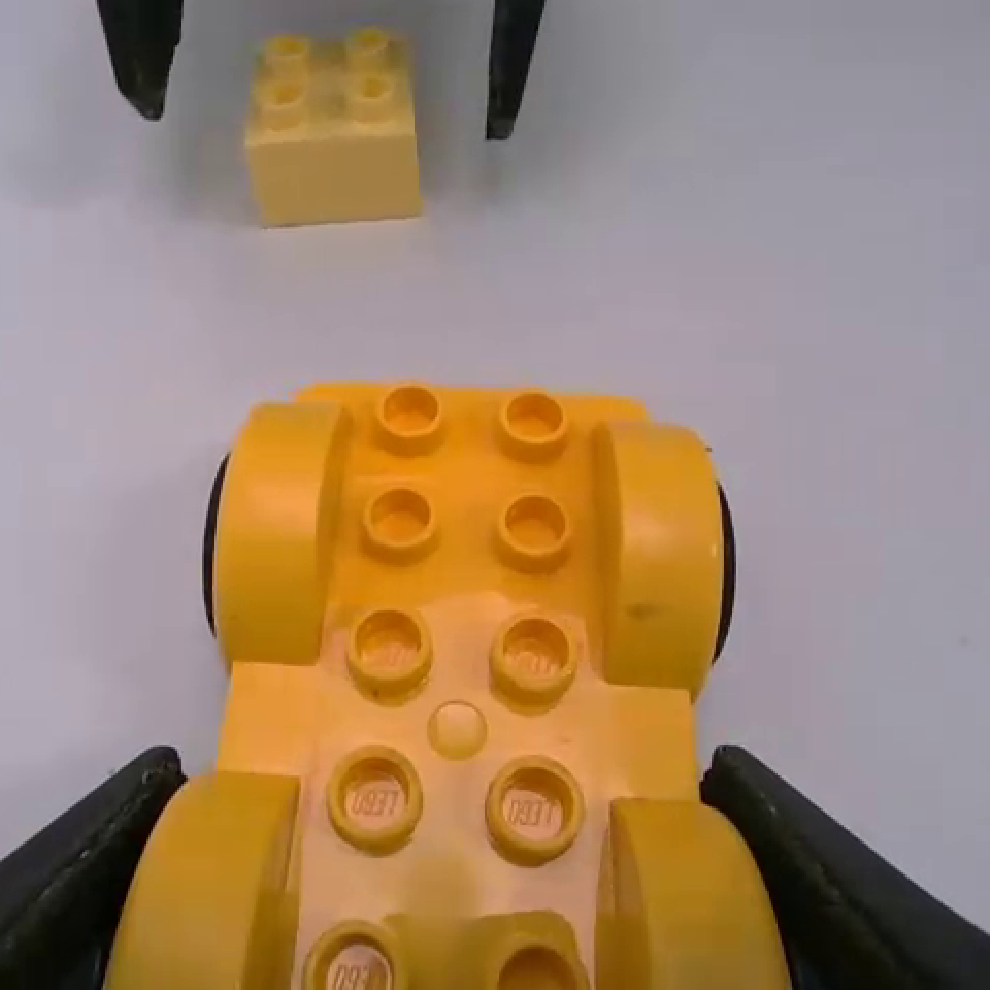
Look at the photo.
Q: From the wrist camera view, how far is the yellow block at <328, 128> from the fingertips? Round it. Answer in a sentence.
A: The Euclidean distance from the gripper fingertips to the yellow block at <328, 128> is 0.12 m.
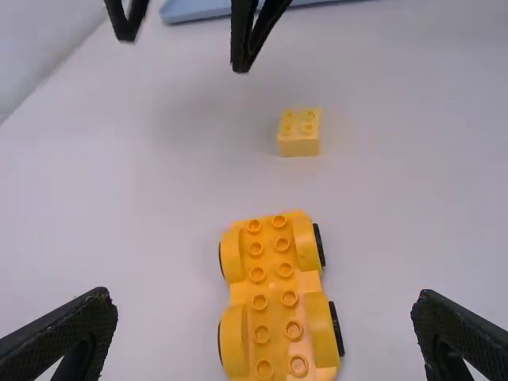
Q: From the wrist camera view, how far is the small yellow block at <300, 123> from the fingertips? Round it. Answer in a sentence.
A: The Euclidean distance from the gripper fingertips to the small yellow block at <300, 123> is 0.18 m.
